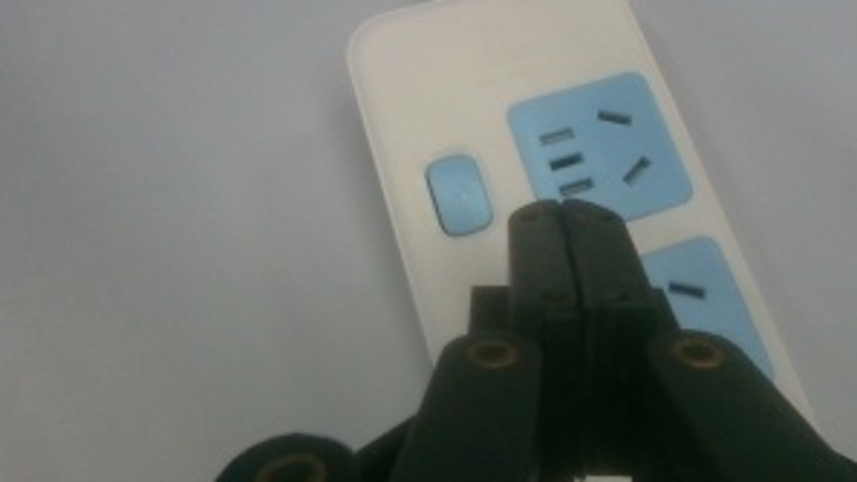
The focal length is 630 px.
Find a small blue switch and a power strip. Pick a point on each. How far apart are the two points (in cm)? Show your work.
Small blue switch: at (457, 183), depth ≈ 13.8 cm
Power strip: at (520, 114), depth ≈ 14.4 cm
Gap across the image ≈ 2.1 cm
Depth gap = 14.4 − 13.8 = 0.6 cm
Total distance = √(gap across the image² + depth gap²) = √(2.1² + 0.6²) = 2.2 cm
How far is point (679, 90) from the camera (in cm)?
18.2
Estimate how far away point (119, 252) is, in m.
0.160
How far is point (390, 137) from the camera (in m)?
0.142
